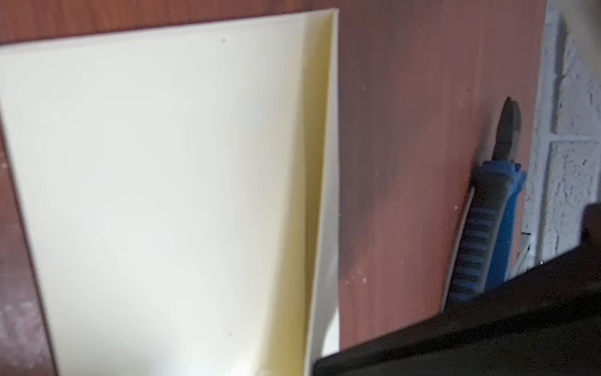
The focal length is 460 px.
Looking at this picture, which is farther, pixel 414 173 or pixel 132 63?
pixel 414 173

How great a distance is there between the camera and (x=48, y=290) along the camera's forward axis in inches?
2.88

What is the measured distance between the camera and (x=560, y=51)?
56.9cm

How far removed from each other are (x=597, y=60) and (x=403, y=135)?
12.0 centimetres

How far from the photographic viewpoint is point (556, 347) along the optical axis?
0.12 meters

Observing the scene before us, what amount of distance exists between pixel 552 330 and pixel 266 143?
77 millimetres

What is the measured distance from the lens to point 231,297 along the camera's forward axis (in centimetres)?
12.2

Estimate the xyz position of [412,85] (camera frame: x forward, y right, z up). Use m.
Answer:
(0.230, 0.045, 0.041)

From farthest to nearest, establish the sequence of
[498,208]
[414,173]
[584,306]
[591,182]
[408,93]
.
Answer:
[591,182], [498,208], [414,173], [408,93], [584,306]

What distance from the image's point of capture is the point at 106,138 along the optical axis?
0.271 feet

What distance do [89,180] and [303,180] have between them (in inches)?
3.19

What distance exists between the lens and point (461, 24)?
11.20 inches

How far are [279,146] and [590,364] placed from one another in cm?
8.0

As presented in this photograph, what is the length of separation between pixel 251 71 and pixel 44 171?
6.4cm

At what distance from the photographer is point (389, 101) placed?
209 millimetres

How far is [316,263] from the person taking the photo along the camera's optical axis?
0.540 feet

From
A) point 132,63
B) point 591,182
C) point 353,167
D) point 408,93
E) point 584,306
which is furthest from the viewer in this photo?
point 591,182

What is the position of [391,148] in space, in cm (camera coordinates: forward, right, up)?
(21.7, 3.5, 1.5)

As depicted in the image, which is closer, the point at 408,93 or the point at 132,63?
the point at 132,63

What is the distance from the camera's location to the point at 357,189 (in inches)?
7.51

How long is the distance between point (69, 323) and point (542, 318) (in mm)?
111

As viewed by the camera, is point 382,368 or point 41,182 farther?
point 382,368

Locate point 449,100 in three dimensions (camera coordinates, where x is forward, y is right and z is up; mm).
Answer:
(284, 73, 42)
